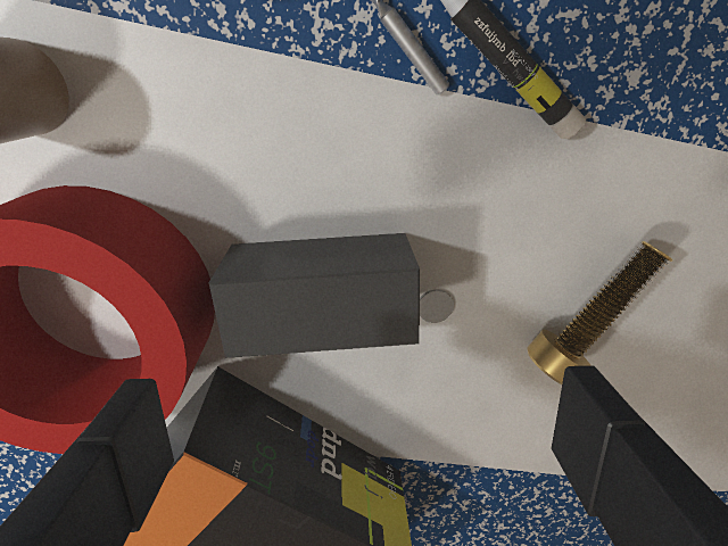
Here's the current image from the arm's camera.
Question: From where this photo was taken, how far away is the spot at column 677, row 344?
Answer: approximately 10.0 inches

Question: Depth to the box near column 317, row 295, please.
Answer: approximately 7.1 inches

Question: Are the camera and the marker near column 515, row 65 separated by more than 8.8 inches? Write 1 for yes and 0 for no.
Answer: 0

